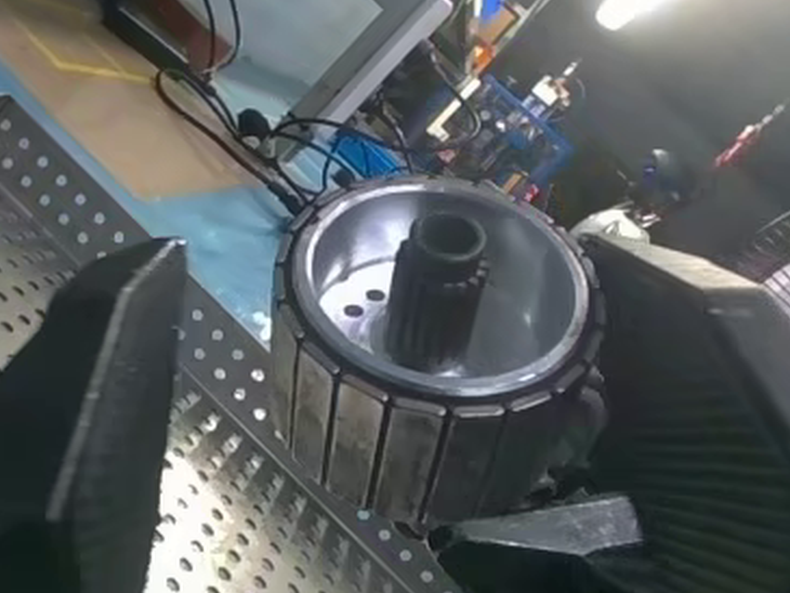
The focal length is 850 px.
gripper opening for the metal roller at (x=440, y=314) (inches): 1.4
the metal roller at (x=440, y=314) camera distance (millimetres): 95
